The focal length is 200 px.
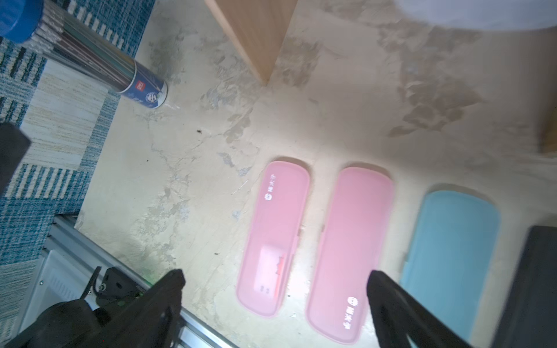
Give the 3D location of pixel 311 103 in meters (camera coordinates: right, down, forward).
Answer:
(0.060, -0.107, 0.325)

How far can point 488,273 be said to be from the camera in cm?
23.3

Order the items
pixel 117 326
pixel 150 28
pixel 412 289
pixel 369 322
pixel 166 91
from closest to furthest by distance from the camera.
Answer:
1. pixel 117 326
2. pixel 412 289
3. pixel 369 322
4. pixel 166 91
5. pixel 150 28

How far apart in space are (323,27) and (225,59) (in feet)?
0.622

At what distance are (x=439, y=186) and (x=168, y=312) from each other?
31.9 centimetres

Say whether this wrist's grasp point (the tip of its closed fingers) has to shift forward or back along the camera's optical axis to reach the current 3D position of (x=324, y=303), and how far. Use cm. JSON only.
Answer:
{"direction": "forward", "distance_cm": 17.6}

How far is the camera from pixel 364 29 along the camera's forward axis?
316 millimetres

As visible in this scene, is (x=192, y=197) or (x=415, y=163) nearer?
(x=415, y=163)

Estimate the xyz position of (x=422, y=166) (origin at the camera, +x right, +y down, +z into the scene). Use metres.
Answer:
(0.202, -0.007, 0.268)

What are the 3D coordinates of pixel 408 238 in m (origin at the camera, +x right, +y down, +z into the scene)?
(0.178, 0.083, 0.261)

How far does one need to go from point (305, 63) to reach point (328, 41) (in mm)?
50

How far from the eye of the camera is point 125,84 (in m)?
0.349

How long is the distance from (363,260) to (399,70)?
0.265m

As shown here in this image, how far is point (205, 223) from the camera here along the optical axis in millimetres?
353

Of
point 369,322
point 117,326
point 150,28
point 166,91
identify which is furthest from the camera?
point 150,28

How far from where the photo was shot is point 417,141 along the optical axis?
27.3cm

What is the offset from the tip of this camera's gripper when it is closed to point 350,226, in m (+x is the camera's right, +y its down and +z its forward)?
(0.107, 0.022, 0.185)

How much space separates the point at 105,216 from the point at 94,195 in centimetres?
6.0

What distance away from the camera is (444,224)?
0.789 feet

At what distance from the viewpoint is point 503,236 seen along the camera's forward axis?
0.771 ft

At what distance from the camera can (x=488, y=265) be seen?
229 mm

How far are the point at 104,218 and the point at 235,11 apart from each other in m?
0.466

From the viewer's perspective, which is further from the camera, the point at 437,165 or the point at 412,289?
the point at 437,165

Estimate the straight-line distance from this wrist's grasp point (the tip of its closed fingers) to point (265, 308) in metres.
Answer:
0.253

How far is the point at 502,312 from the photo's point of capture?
0.225 metres

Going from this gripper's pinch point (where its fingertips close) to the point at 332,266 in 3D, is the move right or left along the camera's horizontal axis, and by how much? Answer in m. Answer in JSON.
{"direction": "right", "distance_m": 0.082}

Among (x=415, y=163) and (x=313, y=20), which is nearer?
(x=415, y=163)
